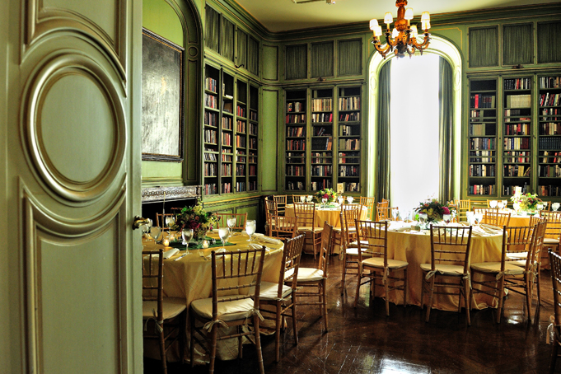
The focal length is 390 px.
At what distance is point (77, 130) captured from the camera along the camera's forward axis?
1144 mm

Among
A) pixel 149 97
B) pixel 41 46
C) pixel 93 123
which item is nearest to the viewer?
pixel 41 46

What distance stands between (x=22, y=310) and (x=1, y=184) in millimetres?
317

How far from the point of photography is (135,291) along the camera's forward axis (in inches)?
55.6

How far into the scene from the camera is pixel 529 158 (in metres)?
8.13

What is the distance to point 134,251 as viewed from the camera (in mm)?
1412

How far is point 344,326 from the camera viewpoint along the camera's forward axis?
391 cm

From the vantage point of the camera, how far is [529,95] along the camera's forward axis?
8.13m

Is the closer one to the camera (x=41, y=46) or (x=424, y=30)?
(x=41, y=46)

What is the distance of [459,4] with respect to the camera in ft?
25.8

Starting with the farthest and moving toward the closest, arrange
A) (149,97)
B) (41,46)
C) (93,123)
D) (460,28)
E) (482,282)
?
(460,28), (149,97), (482,282), (93,123), (41,46)

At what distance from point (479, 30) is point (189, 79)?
6241 mm

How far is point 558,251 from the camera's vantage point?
243 inches

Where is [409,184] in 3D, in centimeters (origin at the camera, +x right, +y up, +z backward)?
(314, 7, -947)

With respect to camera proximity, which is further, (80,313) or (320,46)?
(320,46)

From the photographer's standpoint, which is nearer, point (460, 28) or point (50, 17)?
point (50, 17)

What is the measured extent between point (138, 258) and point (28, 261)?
48cm

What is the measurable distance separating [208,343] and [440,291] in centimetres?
278

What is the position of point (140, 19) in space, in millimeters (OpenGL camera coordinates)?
(-515, 616, -1428)

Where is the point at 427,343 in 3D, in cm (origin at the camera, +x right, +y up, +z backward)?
(134, -142, -354)

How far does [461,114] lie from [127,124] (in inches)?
333

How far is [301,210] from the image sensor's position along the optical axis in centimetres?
702

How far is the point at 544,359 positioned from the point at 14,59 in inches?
158
